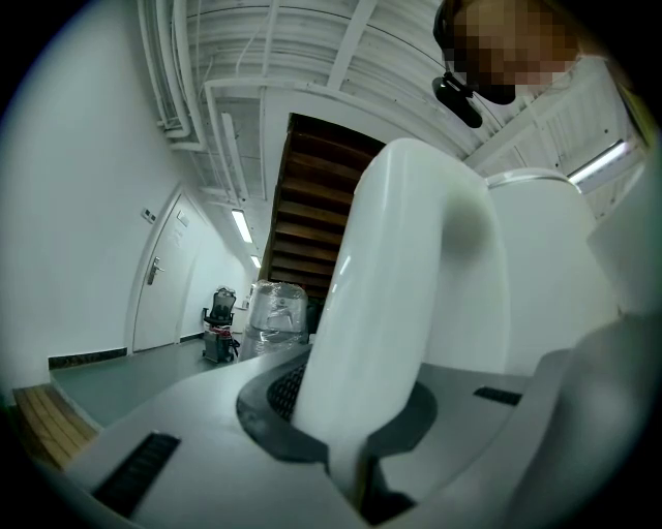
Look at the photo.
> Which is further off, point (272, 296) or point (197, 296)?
point (197, 296)
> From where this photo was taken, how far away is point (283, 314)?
1.30 m
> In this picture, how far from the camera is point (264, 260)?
2.30 m
